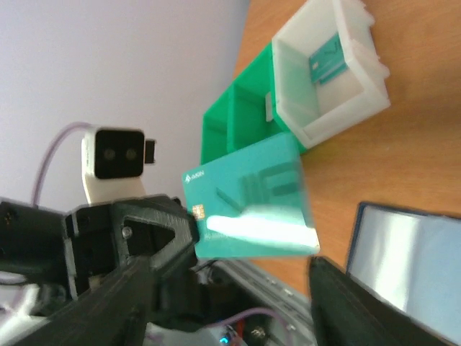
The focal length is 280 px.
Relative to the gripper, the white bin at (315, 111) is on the right.
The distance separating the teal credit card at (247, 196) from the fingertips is 5 centimetres.
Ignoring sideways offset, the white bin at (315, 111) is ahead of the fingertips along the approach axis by 34 centimetres.
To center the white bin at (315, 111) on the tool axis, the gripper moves 12 centimetres to the right and 3 centimetres down.
